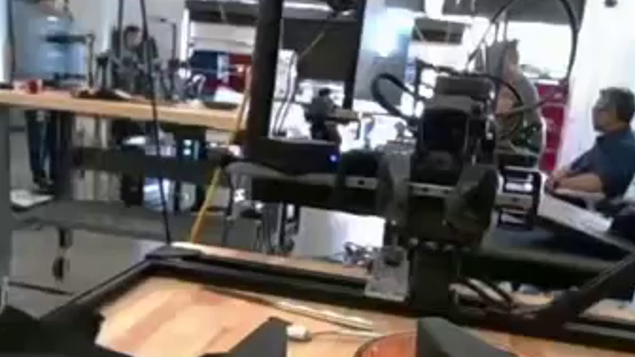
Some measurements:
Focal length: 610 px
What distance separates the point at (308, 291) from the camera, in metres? Roughly 0.771 metres.
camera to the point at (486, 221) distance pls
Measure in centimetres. Around 55.8 centimetres.
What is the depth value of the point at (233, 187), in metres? The point at (233, 187) sits about 1.195 metres away.
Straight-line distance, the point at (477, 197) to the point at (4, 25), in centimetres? 619.0 centimetres
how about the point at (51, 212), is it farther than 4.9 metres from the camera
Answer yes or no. No
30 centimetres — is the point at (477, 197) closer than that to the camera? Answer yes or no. No
